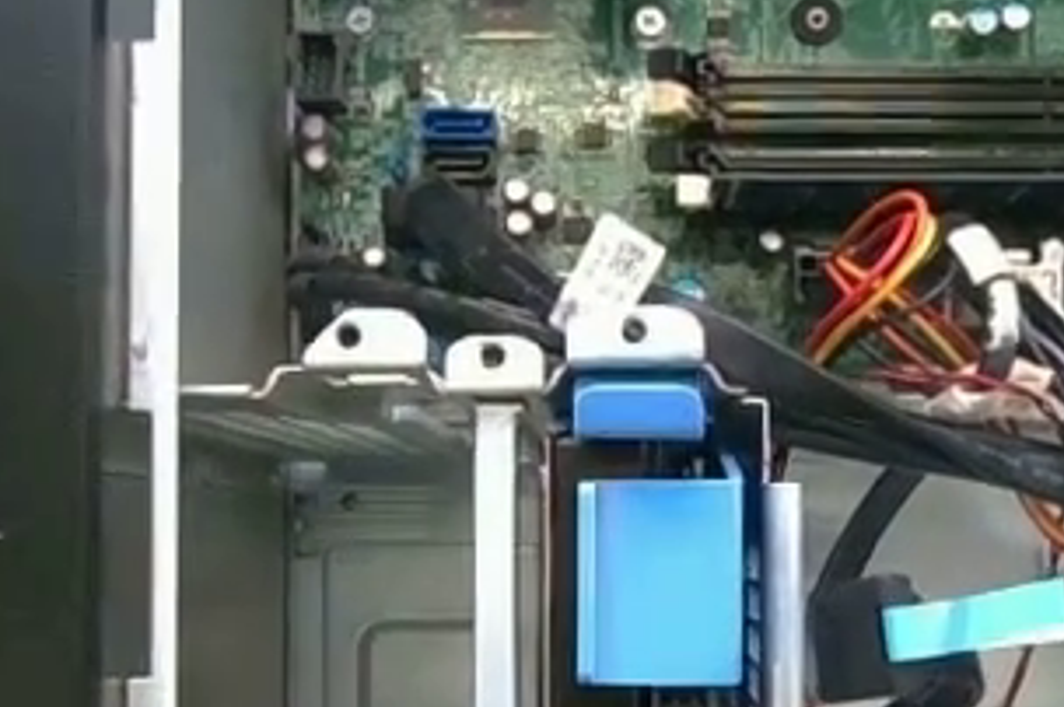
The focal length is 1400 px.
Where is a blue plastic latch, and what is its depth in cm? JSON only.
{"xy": [663, 537], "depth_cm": 17.7}
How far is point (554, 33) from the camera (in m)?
0.319
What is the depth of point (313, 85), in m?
0.312
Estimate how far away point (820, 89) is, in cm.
31.3
